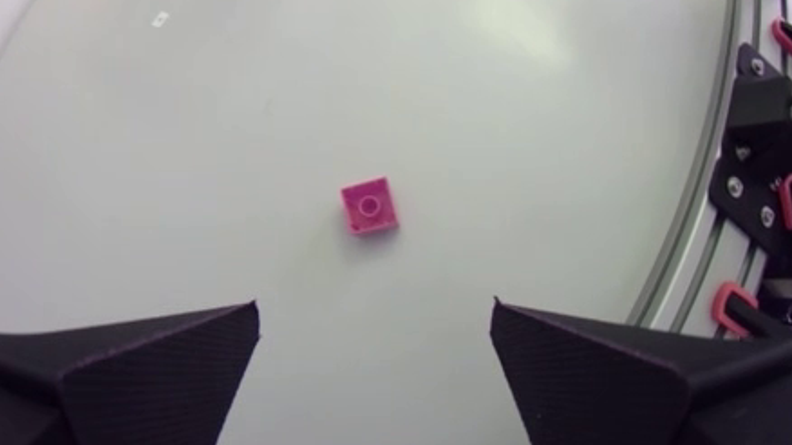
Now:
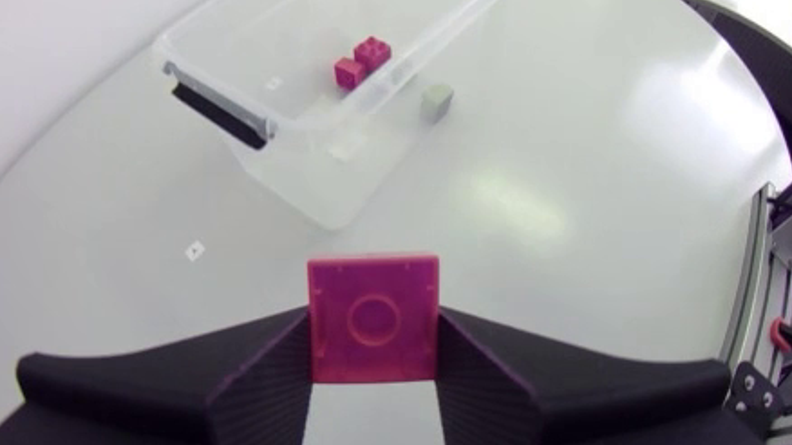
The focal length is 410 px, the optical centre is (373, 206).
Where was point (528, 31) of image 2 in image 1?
out of view
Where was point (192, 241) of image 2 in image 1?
[157, 13]
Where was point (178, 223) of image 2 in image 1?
[141, 7]
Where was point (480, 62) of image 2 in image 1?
out of view
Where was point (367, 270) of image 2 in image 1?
moved
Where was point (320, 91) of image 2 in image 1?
out of view
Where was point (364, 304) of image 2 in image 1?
moved
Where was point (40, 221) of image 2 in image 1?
[29, 69]
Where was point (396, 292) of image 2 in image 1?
moved
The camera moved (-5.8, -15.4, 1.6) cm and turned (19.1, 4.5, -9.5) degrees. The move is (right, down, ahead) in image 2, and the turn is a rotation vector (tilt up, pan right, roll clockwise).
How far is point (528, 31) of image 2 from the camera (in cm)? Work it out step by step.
Same point in image 1: out of view, so can't triangulate
Estimated depth ≈ 53.7 cm
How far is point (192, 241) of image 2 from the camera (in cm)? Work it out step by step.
Same point in image 1: (157, 13)
Lens distortion: too large to triangulate
Estimated depth ≈ 38.2 cm
